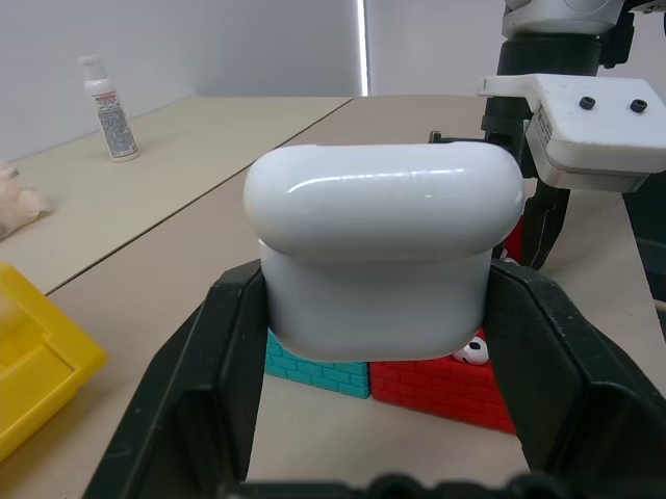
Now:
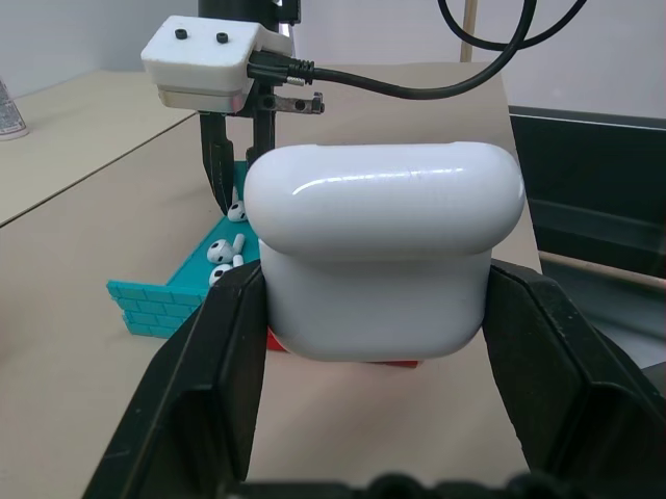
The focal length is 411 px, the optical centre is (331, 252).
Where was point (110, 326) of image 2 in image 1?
hidden
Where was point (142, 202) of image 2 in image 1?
[236, 233]
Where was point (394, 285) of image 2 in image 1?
moved
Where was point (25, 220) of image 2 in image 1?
[136, 244]
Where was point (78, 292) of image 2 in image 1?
hidden
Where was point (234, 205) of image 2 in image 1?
hidden
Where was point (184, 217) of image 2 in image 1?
hidden
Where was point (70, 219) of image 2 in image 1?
[173, 246]
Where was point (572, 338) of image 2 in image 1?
on the gripper
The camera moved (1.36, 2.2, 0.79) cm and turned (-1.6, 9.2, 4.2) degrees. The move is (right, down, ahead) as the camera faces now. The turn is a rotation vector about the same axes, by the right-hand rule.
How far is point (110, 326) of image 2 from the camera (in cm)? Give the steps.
Same point in image 1: hidden, so can't triangulate
Depth by eye ≈ 20.3 cm
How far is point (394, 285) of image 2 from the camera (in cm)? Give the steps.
Same point in image 1: it moved, so can't triangulate
Depth by eye ≈ 8.5 cm
